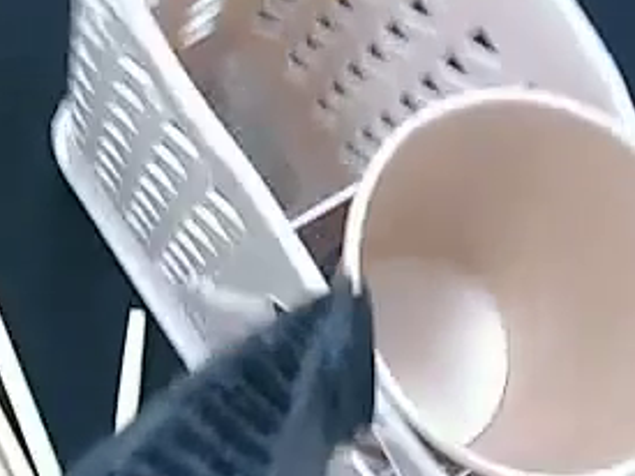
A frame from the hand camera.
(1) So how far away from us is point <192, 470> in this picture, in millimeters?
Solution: About 101 millimeters
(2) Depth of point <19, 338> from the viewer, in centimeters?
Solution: About 31.4 centimeters
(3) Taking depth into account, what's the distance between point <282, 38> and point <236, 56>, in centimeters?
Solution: About 2.2 centimeters
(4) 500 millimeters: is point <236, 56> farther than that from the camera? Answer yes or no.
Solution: No
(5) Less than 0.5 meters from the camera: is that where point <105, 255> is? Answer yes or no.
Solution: Yes
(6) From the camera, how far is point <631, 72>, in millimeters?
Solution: About 376 millimeters
